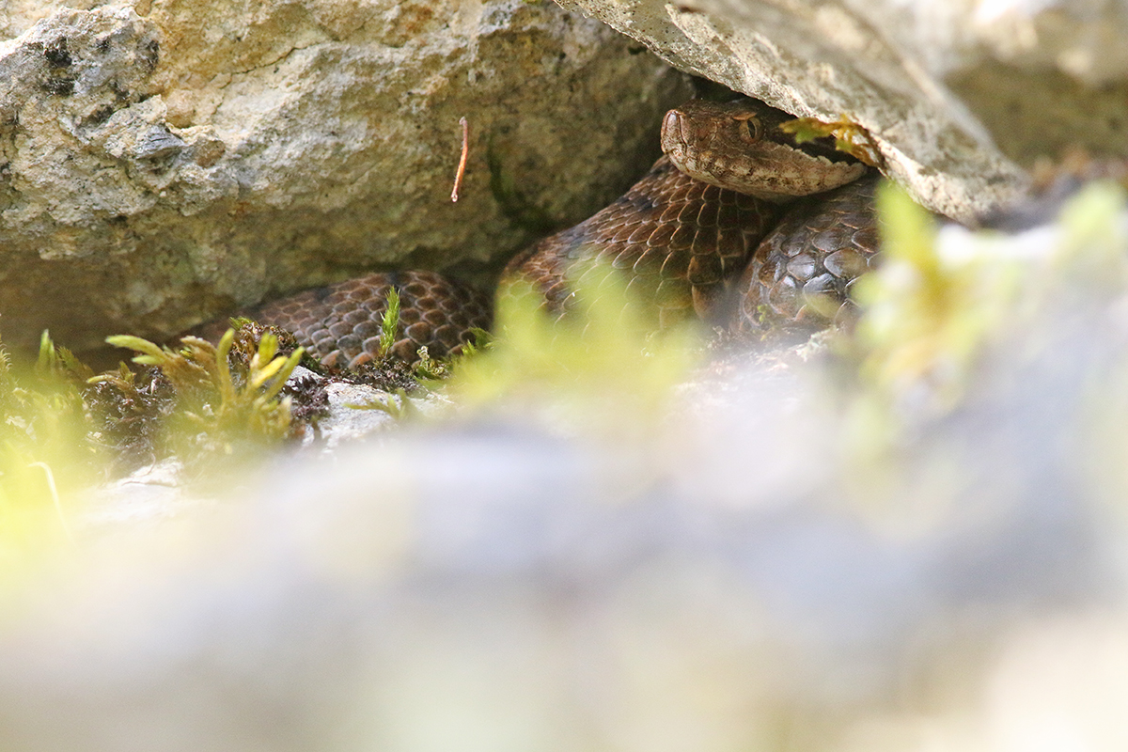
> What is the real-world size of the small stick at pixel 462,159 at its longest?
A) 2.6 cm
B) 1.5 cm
B) 1.5 cm
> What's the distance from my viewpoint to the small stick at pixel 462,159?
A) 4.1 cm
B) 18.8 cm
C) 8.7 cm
B) 18.8 cm
